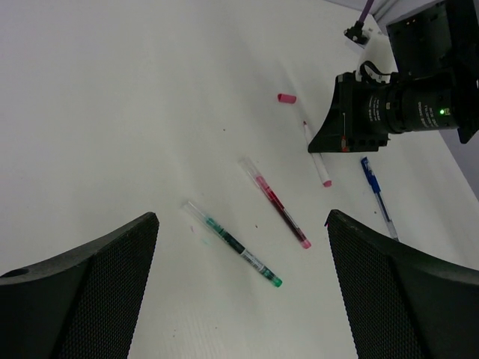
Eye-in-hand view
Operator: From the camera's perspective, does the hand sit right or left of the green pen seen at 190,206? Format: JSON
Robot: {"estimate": "right"}
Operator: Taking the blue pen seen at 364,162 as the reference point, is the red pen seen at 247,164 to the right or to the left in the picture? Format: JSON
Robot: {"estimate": "left"}
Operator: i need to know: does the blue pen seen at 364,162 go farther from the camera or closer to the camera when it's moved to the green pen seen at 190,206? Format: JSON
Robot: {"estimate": "closer"}
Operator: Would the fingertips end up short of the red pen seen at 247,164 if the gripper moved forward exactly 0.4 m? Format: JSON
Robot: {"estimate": false}
